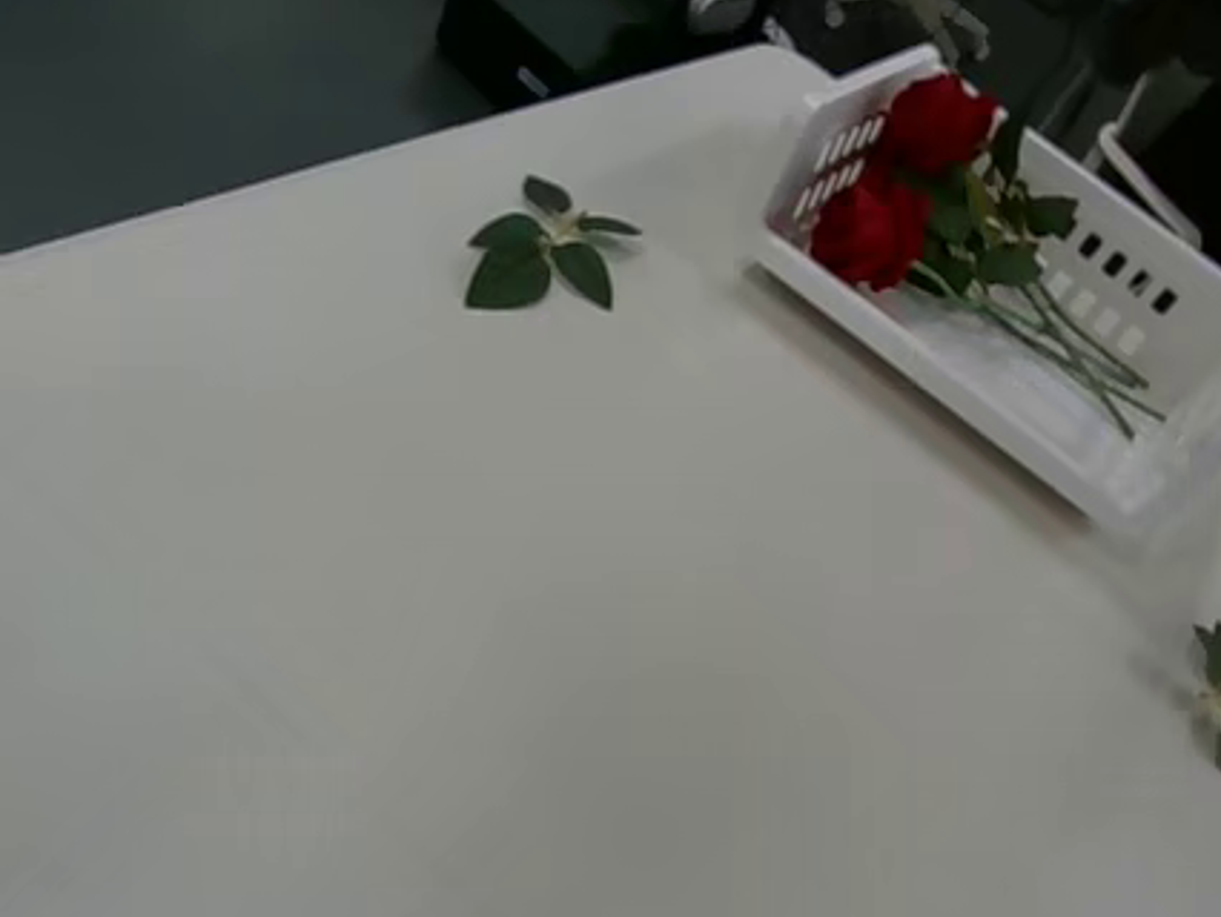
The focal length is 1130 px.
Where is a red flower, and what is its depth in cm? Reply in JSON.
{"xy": [938, 124], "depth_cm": 80.5}
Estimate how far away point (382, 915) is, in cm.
41.7
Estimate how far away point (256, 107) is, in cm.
201.6
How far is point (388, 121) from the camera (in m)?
2.155
